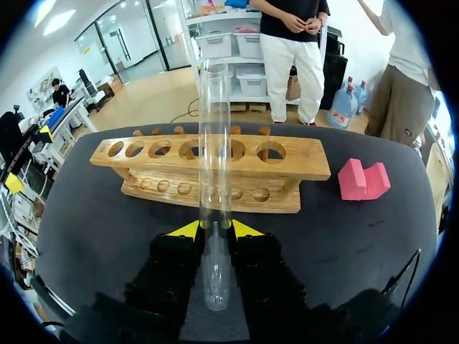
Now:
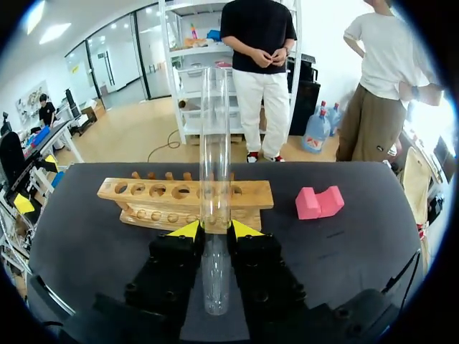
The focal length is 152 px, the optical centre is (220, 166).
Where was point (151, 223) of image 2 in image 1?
[158, 195]
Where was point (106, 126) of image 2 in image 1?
[124, 100]
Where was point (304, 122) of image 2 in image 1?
[331, 96]
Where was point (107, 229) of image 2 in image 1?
[108, 203]
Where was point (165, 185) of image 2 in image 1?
[171, 142]
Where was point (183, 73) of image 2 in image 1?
[201, 40]
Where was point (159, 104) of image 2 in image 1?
[178, 74]
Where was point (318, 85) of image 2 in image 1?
[345, 60]
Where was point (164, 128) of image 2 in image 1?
[184, 97]
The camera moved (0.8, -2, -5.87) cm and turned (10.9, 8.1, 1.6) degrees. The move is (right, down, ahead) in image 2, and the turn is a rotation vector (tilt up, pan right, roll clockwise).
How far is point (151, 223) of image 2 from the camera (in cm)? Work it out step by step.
In image 1: (158, 195)
Lens distortion: too large to triangulate
Depth by eye ≈ 21.5 cm
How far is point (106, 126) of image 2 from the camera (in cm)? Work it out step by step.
In image 1: (124, 100)
Lens distortion: too large to triangulate
Depth by eye ≈ 226.0 cm
